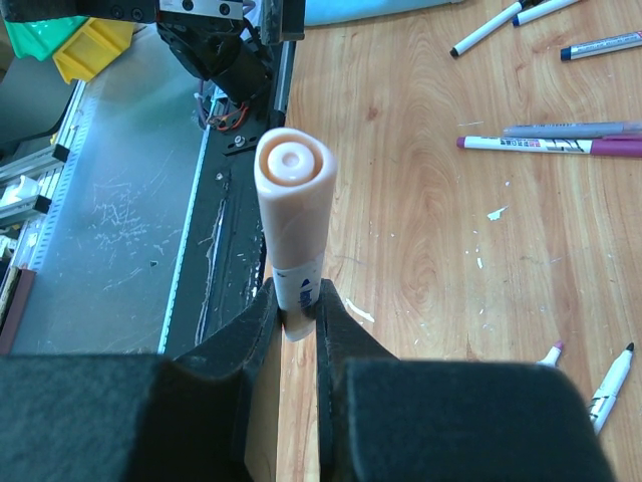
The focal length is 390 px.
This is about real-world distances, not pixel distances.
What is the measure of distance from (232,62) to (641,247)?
0.428 meters

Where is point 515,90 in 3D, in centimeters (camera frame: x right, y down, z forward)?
(17.4, -13.0, 34.2)

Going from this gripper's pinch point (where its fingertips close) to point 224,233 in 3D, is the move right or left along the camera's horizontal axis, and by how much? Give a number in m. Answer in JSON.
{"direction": "left", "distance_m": 0.104}

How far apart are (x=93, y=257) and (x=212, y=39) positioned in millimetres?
368

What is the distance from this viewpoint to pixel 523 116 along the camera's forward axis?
330mm

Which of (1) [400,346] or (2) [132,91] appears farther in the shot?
(2) [132,91]

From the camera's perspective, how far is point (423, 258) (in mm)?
329

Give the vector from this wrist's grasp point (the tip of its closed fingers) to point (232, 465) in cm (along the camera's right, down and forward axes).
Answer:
(-0.8, 2.0, -8.2)

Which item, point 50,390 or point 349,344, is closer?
point 50,390

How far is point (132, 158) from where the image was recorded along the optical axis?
62.8cm

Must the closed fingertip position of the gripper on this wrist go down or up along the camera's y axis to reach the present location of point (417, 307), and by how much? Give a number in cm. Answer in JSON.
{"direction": "down", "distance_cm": 3.7}

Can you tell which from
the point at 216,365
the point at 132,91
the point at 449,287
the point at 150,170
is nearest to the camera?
the point at 216,365

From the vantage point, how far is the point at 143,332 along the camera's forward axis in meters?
0.464

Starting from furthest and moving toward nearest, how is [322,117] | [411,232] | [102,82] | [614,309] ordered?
[102,82]
[322,117]
[411,232]
[614,309]

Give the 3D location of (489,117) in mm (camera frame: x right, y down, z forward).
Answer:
(152, -107, 345)

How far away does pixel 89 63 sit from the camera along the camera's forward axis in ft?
2.617

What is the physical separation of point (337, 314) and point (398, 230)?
255 millimetres

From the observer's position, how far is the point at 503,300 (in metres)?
0.287

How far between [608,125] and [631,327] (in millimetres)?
146

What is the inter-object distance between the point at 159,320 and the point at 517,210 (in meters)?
0.394

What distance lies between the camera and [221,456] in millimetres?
60

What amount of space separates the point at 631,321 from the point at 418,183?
0.186 metres

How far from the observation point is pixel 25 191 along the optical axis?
0.766m

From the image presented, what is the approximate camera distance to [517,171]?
31.6 cm

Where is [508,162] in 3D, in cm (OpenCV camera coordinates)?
(15.8, -6.3, 32.3)

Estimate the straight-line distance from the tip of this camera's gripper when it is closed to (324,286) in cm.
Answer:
1.8

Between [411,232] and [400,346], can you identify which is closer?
[400,346]
